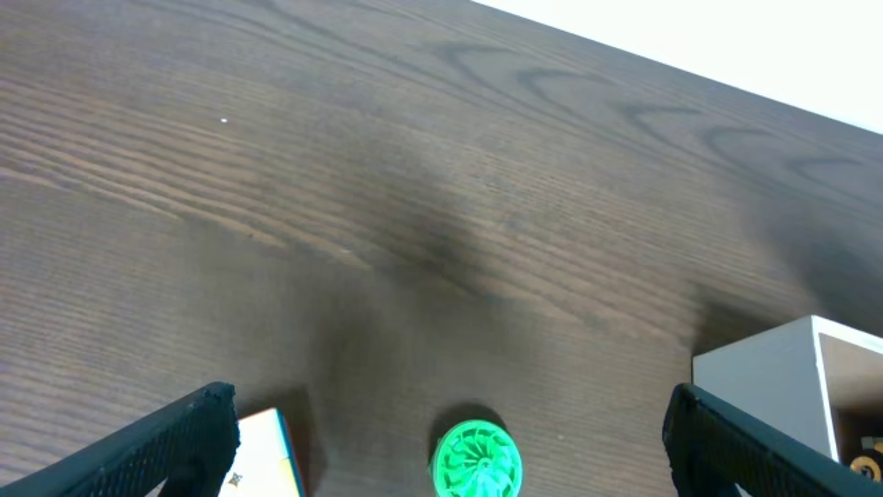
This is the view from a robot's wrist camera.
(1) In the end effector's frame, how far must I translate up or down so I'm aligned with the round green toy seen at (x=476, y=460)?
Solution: Down: 14.7 centimetres
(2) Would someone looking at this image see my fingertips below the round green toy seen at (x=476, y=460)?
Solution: No
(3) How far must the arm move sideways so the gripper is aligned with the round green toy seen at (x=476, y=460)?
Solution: Right: 1.8 centimetres
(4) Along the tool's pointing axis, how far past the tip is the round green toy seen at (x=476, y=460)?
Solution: 10.4 centimetres
